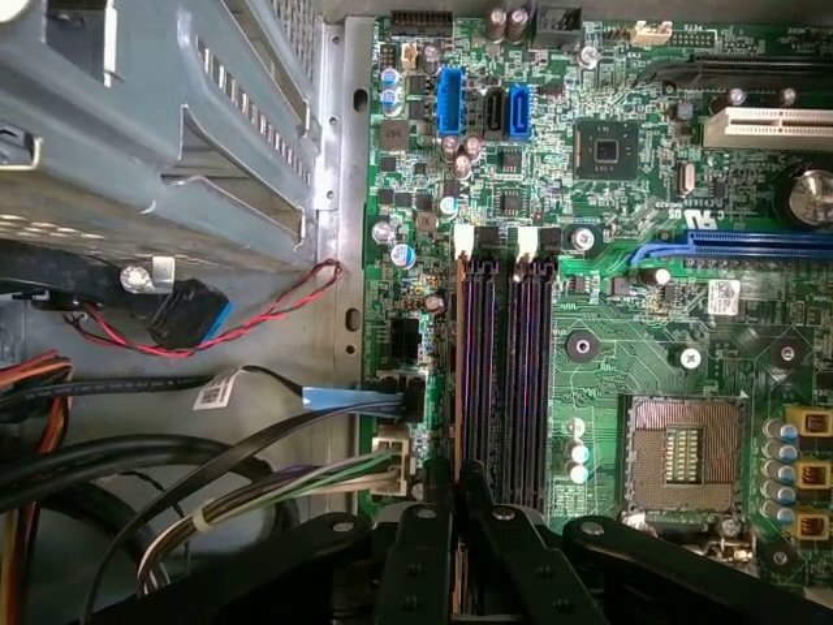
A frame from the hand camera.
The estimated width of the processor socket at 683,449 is 4.3 cm.
